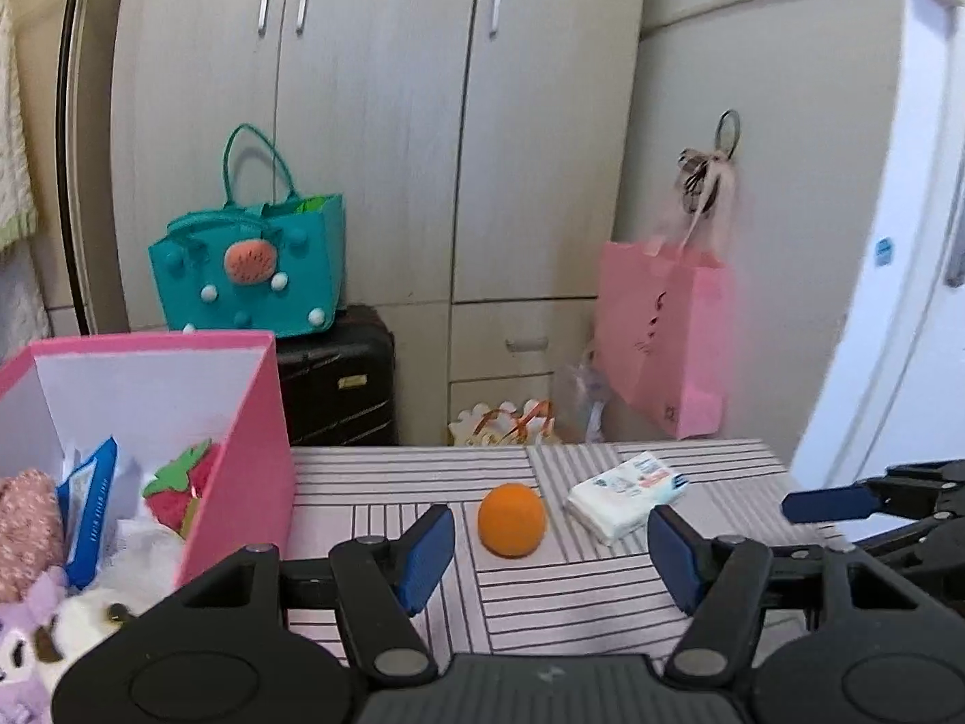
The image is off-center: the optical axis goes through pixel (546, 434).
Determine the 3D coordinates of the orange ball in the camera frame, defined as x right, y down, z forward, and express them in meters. (-0.020, 0.069, 0.276)
